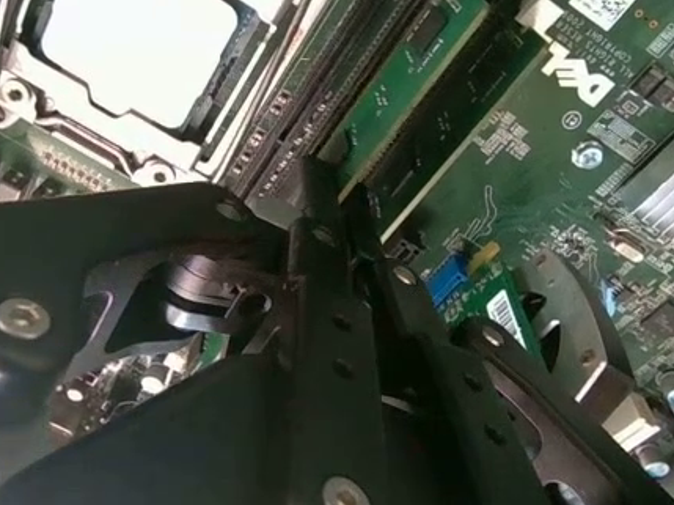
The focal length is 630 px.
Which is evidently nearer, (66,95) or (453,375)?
(453,375)

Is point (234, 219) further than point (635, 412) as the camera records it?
No

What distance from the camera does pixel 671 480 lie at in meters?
0.24

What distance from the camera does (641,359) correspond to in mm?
218

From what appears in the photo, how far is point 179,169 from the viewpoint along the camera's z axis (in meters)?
0.18

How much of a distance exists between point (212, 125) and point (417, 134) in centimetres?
5.6

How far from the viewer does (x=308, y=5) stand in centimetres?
15.5

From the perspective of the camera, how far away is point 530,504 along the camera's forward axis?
0.08 metres

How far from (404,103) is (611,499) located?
0.304 feet

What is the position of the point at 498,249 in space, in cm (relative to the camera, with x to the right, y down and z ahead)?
(4.6, -0.1, 18.5)

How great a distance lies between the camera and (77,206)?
0.308 feet

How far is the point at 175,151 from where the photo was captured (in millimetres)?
174

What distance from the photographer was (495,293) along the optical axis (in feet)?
0.56

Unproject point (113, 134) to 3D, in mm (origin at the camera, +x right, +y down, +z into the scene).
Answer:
(-64, -34, 172)

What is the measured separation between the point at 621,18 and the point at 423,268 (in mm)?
88

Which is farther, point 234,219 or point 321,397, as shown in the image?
point 234,219

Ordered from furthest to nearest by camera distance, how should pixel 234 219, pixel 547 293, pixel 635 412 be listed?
pixel 635 412
pixel 547 293
pixel 234 219

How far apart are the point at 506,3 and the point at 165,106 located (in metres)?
0.09

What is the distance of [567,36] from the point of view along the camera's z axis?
16.2 cm

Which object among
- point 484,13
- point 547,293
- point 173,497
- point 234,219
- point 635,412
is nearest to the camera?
point 173,497

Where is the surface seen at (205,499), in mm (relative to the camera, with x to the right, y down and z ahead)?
(-14, 26, 66)

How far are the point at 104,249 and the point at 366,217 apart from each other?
73mm

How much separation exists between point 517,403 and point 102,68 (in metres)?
0.13
